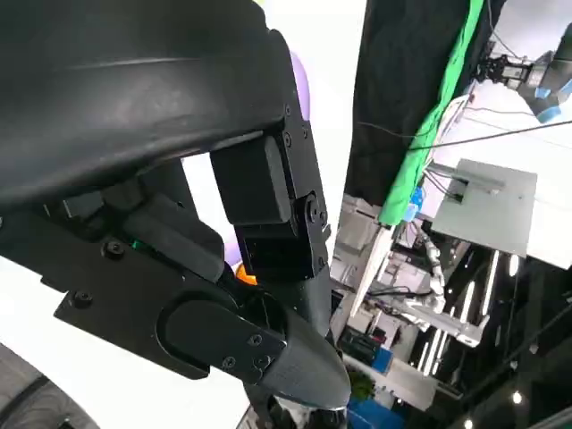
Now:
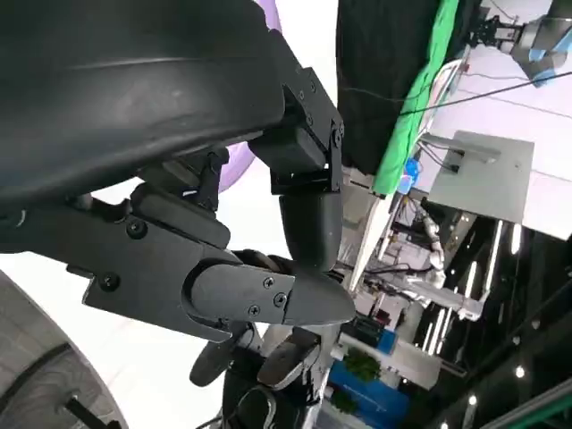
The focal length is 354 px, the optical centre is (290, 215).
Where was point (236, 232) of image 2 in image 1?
hidden
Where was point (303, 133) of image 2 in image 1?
moved
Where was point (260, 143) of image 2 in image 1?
moved
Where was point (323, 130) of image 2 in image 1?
moved
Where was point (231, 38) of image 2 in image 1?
on the gripper
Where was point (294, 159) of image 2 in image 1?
moved
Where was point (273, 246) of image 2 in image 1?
hidden
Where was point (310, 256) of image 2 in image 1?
moved
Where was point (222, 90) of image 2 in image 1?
on the gripper
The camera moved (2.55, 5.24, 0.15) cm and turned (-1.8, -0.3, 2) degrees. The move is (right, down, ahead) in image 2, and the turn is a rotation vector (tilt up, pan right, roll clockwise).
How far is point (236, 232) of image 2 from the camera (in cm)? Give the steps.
In image 1: hidden, so can't triangulate
Depth by eye ≈ 46.4 cm
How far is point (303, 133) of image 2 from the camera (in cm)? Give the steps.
In image 1: it moved, so can't triangulate
Depth by eye ≈ 9.9 cm
